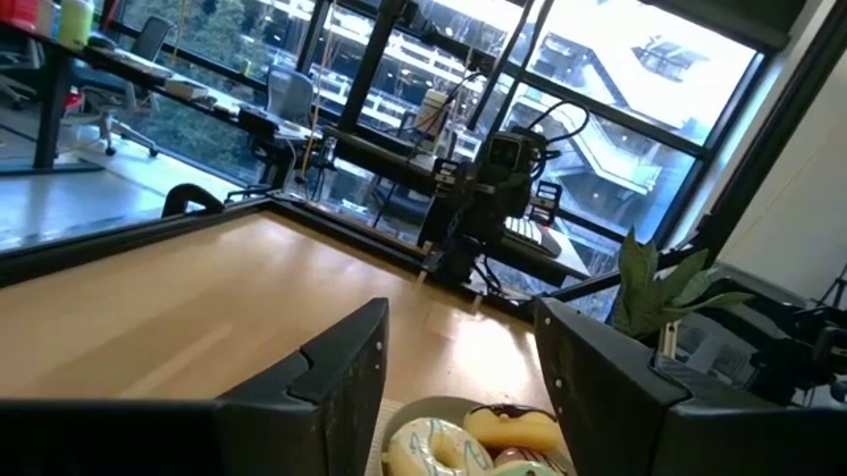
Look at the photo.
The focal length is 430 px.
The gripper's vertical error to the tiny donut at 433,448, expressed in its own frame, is 8 inches down.
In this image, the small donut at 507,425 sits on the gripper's right.
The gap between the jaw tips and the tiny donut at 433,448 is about 10 inches.
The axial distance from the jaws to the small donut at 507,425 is 7 inches.
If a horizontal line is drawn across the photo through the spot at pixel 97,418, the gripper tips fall above it.
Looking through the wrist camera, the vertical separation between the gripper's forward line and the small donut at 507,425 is 8 inches down.
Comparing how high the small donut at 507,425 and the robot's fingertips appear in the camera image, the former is lower.
